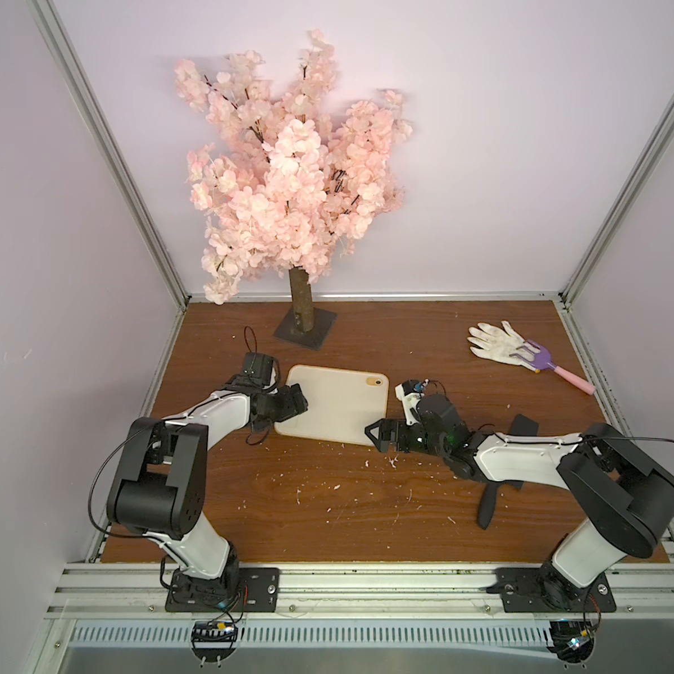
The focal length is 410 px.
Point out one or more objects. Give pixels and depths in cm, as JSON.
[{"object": "aluminium front rail", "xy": [379, 592], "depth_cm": 76.0}, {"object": "white work glove", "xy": [489, 342], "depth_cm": 112.2}, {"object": "purple pink toy rake", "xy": [542, 360], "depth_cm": 106.8}, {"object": "pink cherry blossom tree", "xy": [283, 212], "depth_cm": 65.8}]
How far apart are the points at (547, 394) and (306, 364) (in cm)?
62.4
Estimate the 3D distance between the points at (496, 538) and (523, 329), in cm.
57.4
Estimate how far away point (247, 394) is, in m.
0.694
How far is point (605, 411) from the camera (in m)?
1.006
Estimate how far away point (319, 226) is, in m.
0.779
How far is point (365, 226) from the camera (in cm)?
82.1
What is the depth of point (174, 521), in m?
0.463
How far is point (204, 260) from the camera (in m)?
0.800
